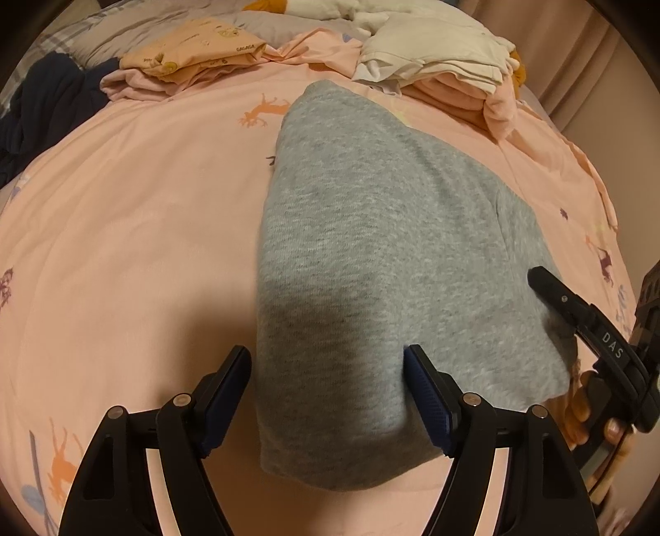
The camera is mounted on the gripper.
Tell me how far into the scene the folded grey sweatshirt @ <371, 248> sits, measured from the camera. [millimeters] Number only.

112

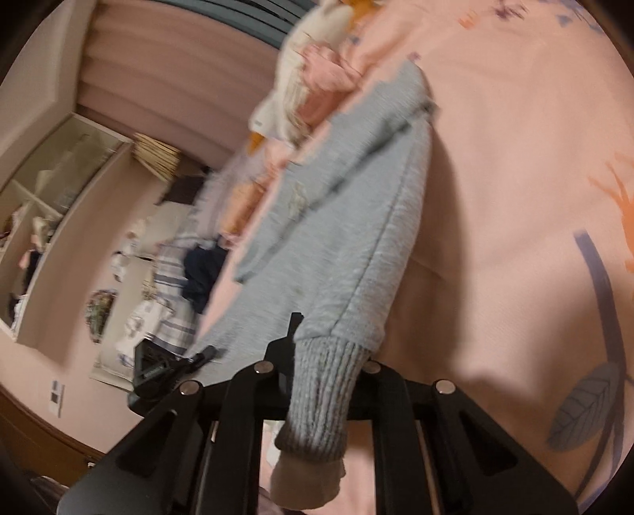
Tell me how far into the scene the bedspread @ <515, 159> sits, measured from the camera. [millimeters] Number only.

105

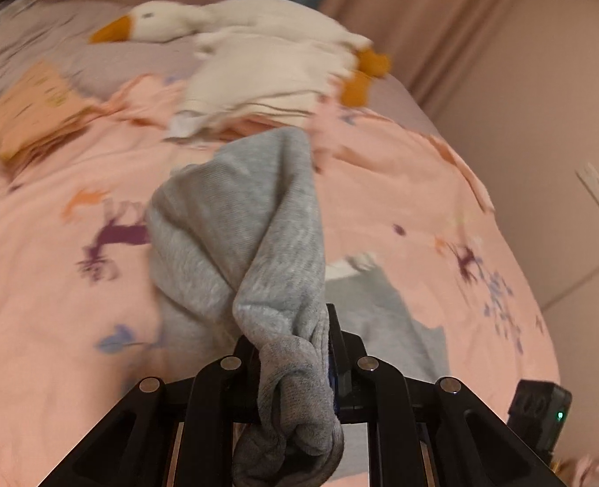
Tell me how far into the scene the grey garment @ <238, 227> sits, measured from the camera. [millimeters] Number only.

113

